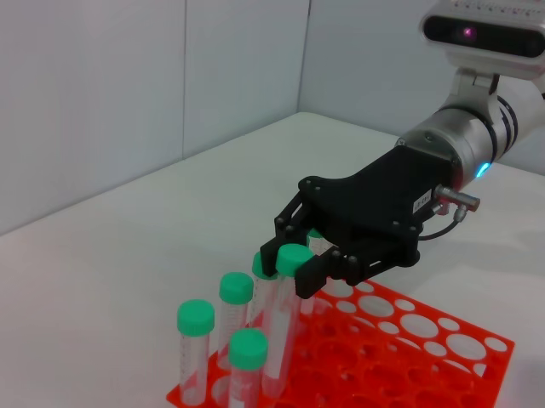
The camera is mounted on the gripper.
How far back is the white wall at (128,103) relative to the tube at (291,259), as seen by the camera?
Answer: About 0.333m.
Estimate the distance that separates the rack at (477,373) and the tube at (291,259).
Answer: About 0.189m.
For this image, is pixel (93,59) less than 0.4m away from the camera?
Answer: Nope.
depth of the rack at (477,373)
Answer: About 0.389m.
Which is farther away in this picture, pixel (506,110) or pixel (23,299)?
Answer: Pixel (23,299).
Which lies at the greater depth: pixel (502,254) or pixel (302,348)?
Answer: Pixel (502,254).
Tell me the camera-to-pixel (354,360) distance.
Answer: About 0.374m.
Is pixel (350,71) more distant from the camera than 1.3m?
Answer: Nope.
